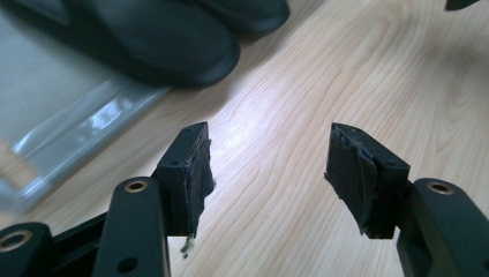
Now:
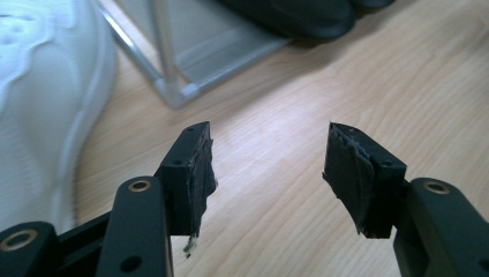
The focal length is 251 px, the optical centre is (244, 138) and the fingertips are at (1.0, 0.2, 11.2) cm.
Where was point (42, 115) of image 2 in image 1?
out of view
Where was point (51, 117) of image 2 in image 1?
out of view
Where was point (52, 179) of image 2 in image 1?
out of view
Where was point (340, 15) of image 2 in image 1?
[219, 51]
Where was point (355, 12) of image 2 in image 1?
[246, 37]
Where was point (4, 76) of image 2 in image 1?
out of view
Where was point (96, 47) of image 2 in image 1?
out of view
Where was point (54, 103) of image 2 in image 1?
out of view
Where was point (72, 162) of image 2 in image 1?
out of view
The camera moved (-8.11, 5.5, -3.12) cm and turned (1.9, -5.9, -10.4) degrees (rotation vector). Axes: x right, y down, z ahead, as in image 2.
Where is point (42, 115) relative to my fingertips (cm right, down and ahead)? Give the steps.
Match in image 1: out of view, so can't triangulate
Estimated depth ≈ 13.7 cm
Right of the camera ≈ -11.2 cm
Down from the camera ≈ -1.3 cm
Offset = (right, down, depth) − fingertips = (-11.2, -1.3, 13.7) − (1.0, 0.2, 11.2) = (-12.2, -1.5, 2.5) cm
Is that point where the fingertips would close? no
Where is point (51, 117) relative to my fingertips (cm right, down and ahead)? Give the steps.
Match in image 1: out of view, so can't triangulate
Estimated depth ≈ 14.4 cm
Right of the camera = (x − centre x) × depth ÷ focal length = (51 − 244) × 14.4 ÷ 251 = -11.1 cm
Down from the camera = (y − centre y) × depth ÷ focal length = (117 − 138) × 14.4 ÷ 251 = -1.2 cm
Offset = (right, down, depth) − fingertips = (-11.1, -1.2, 14.4) − (1.0, 0.2, 11.2) = (-12.1, -1.4, 3.2) cm
Is that point where the fingertips would close? no
